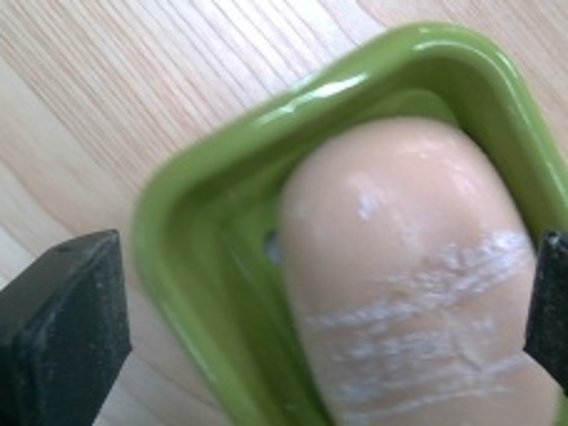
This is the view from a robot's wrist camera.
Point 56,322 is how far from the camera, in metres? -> Roughly 0.072 m
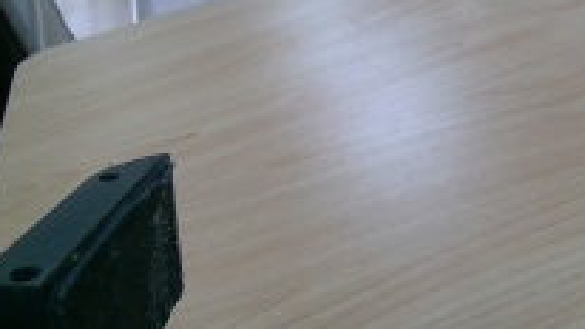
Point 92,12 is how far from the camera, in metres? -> Roughly 2.536 m
